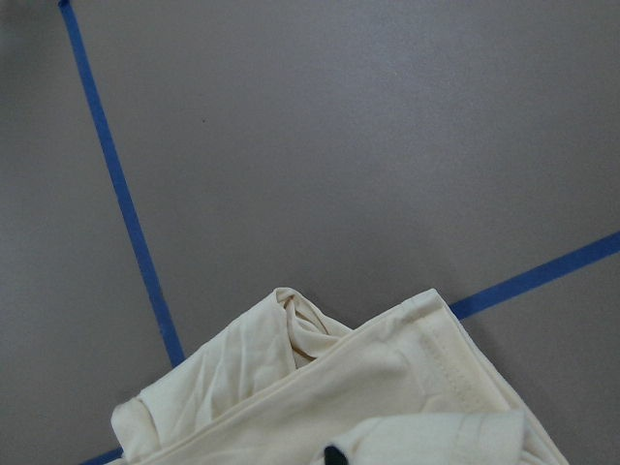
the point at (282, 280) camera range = 28.0 cm
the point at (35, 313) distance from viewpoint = 31.3 cm
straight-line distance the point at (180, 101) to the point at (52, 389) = 21.6 cm
